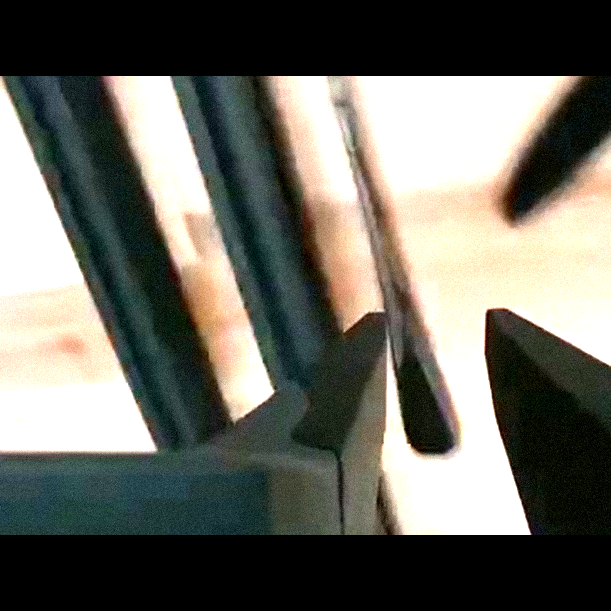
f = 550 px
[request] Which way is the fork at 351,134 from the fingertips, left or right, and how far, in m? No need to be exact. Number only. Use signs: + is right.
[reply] -0.02
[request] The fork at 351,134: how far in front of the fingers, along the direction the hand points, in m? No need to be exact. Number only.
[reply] 0.06
